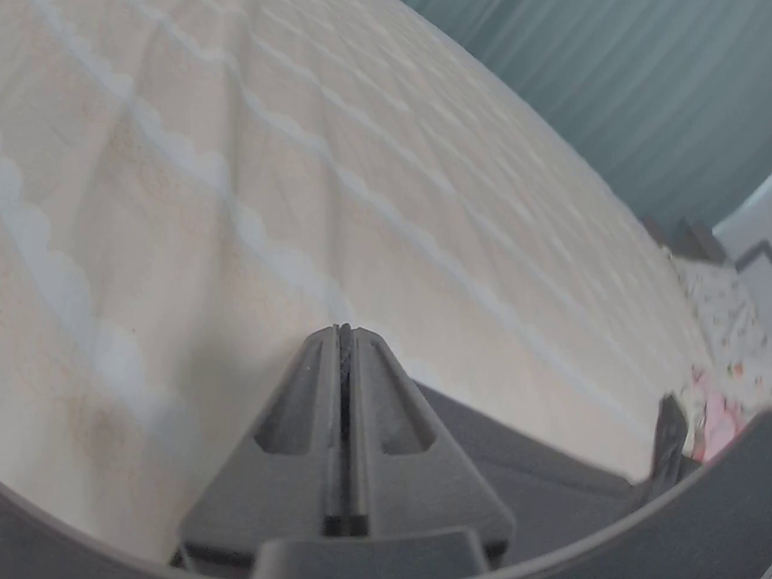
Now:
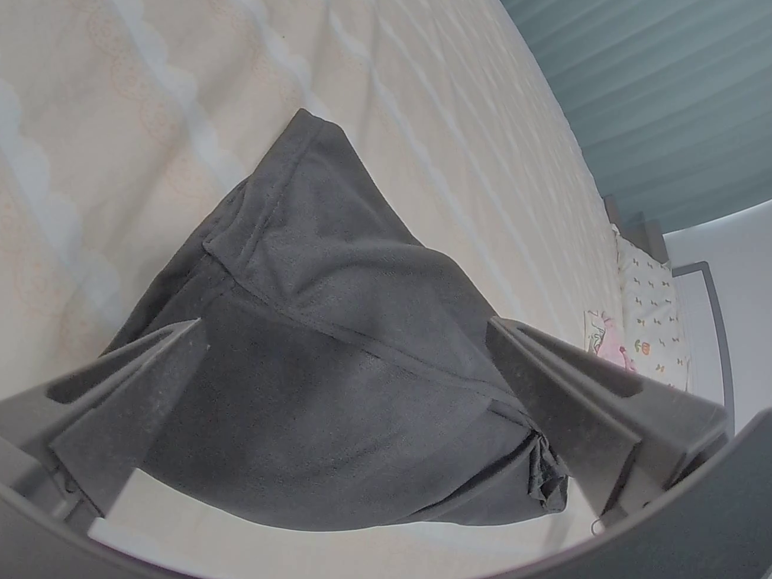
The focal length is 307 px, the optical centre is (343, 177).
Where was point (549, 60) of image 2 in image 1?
[542, 99]
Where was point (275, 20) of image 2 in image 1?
[115, 294]
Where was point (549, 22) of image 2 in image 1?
[531, 61]
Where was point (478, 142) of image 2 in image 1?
[529, 294]
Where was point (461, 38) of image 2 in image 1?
[459, 132]
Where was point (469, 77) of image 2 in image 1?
[487, 188]
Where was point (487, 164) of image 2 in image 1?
[548, 322]
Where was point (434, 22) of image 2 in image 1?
[422, 129]
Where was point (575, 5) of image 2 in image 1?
[551, 35]
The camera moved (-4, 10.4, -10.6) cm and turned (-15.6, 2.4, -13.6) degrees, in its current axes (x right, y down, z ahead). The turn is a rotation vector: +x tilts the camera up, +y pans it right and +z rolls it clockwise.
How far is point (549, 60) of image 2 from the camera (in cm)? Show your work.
In image 1: (542, 99)
Lens distortion: too large to triangulate
Estimated depth ≈ 121.8 cm
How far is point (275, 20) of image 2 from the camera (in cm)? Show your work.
In image 1: (115, 294)
Lens distortion: too large to triangulate
Estimated depth ≈ 19.5 cm
